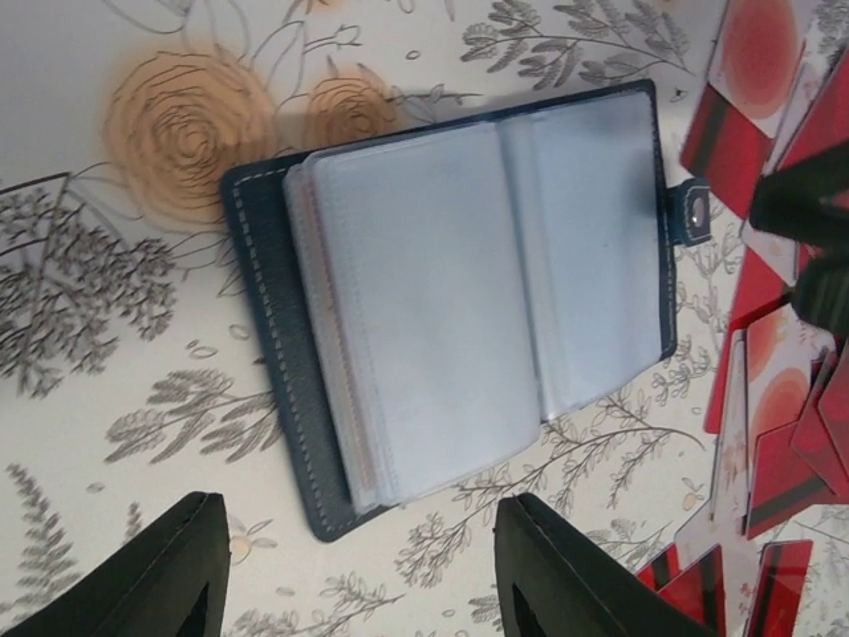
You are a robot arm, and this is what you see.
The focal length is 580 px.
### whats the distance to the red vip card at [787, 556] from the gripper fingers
Approximately 0.323 m

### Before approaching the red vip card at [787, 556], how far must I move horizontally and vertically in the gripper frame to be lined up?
0.227 m to the right / 0.172 m down

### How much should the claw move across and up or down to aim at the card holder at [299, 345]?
0.016 m to the left / 0.004 m up

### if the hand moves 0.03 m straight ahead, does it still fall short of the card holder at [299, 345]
Yep

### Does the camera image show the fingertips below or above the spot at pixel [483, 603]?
Above

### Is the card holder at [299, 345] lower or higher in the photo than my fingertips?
Higher

